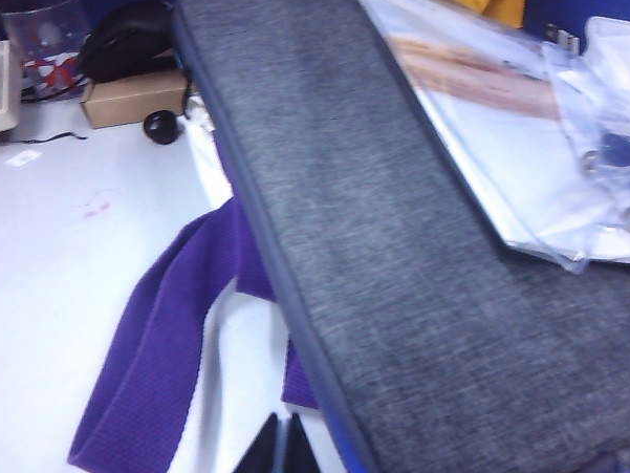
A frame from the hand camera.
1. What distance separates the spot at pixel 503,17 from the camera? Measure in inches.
18.6 in.
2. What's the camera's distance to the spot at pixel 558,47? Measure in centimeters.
36.4 cm.
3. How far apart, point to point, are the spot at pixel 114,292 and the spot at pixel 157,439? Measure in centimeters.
12.9 cm.
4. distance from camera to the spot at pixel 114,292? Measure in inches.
11.5 in.
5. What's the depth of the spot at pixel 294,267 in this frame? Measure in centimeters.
18.0 cm.
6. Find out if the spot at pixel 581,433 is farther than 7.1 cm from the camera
Yes.
